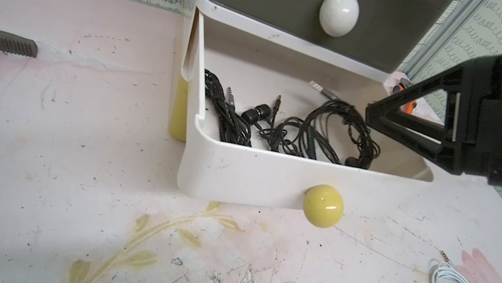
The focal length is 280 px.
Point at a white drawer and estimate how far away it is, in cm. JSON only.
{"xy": [252, 175], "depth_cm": 17.8}
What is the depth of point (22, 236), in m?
0.203
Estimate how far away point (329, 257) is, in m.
0.310
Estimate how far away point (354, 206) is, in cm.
23.5
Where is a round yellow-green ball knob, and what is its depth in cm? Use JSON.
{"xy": [324, 206], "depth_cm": 19.0}
